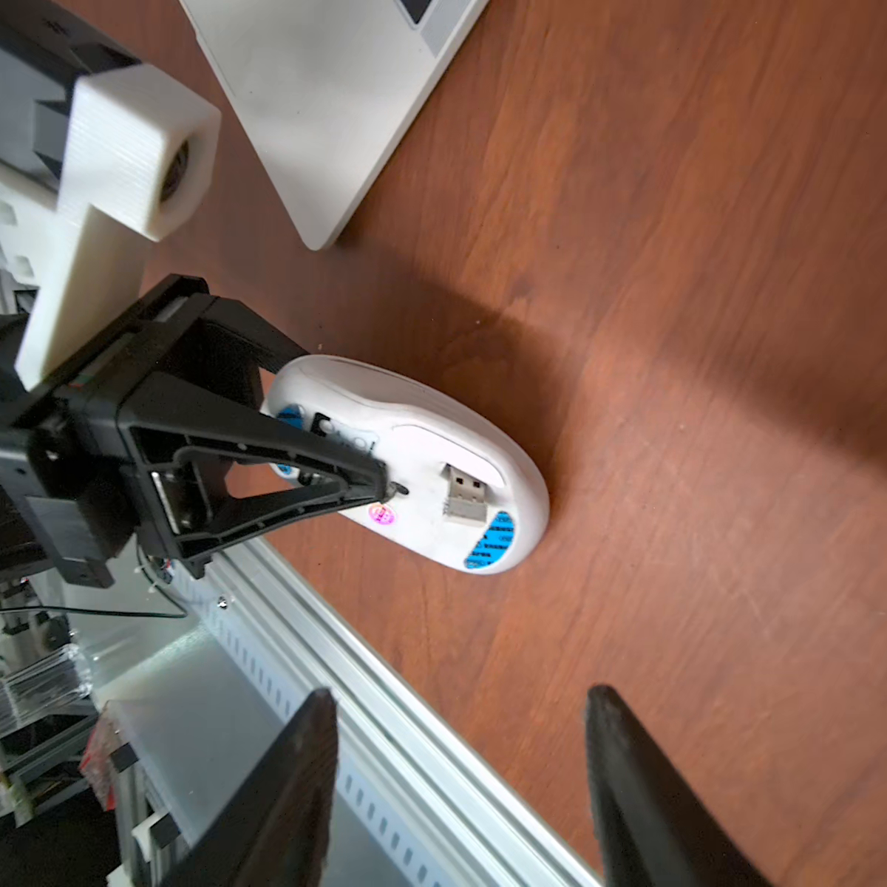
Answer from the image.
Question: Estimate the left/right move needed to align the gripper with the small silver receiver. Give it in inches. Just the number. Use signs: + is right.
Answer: -0.1

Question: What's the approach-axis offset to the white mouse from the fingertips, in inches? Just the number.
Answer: 3.3

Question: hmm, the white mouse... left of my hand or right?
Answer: left

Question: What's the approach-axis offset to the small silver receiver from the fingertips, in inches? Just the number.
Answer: 3.2

